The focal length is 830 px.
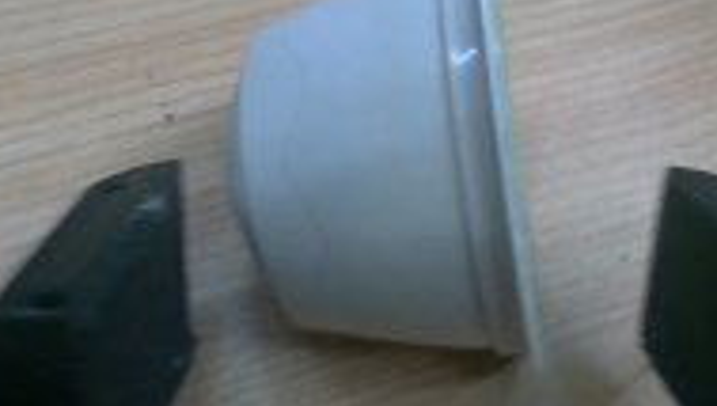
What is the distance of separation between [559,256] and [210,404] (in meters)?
0.053

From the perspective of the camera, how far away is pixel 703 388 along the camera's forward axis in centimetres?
8.4

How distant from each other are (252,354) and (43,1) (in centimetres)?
7.2

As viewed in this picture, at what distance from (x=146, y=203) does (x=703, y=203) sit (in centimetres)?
5.7

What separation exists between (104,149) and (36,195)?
12mm

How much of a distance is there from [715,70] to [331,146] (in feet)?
0.270

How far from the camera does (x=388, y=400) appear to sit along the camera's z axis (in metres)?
0.107

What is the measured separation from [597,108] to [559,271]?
3.0cm

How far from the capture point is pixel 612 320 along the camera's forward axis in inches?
4.47

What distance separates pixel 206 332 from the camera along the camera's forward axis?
11.0cm

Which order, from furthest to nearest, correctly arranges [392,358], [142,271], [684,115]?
[684,115] → [392,358] → [142,271]

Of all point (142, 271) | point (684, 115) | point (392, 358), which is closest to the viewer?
point (142, 271)

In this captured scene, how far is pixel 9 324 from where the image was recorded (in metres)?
0.064

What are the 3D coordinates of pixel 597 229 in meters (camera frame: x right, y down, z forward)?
(0.035, 0.004, 0.120)

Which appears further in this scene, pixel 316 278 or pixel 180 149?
pixel 180 149

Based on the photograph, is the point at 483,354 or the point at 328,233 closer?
the point at 328,233

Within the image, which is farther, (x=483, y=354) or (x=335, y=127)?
(x=483, y=354)

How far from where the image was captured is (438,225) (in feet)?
0.266

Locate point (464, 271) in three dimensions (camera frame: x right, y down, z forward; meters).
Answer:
(0.011, 0.007, 0.082)

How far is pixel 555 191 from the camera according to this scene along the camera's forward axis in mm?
123

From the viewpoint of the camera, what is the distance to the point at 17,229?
11.7 centimetres

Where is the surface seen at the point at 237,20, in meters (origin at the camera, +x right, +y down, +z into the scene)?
(-0.020, -0.030, 0.137)

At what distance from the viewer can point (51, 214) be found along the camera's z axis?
0.118 m
